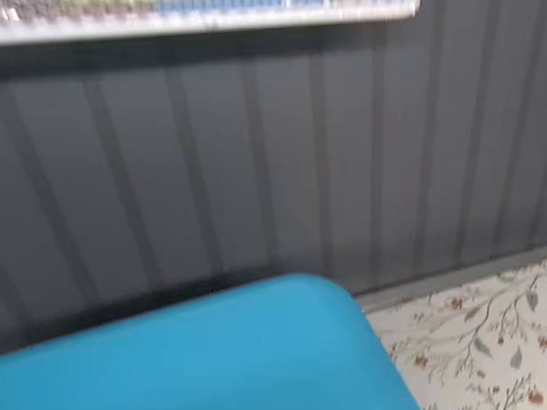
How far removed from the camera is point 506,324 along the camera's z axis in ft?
1.95

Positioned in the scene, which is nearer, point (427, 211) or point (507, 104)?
point (507, 104)

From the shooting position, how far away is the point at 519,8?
20.53 inches

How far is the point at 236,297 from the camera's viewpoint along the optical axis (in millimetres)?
383

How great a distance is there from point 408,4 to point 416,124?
0.22 meters

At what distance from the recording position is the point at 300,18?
0.35m

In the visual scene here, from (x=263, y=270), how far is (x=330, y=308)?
0.883 ft

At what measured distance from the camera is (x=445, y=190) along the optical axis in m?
0.63

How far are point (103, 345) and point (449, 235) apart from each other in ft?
1.42

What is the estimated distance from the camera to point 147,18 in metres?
0.35

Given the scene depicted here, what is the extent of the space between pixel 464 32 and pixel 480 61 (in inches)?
1.46

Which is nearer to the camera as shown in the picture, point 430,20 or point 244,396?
point 244,396

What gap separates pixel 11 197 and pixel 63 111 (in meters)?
0.08

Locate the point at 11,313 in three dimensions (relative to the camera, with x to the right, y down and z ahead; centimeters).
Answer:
(-22.3, 9.8, 59.9)

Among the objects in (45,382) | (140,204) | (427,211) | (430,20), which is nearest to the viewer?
(45,382)

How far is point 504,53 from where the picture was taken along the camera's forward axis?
54.4 centimetres

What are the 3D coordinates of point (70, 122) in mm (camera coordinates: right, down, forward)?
(-142, -54, 511)

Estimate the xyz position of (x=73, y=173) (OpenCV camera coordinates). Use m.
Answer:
(-0.149, -0.019, 0.534)

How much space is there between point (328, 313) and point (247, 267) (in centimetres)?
27.1

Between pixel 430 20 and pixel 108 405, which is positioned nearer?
pixel 108 405

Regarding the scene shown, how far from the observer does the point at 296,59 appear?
0.51 meters

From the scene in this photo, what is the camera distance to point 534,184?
0.65 metres

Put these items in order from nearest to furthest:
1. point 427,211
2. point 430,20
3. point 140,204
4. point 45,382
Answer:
point 45,382, point 430,20, point 140,204, point 427,211
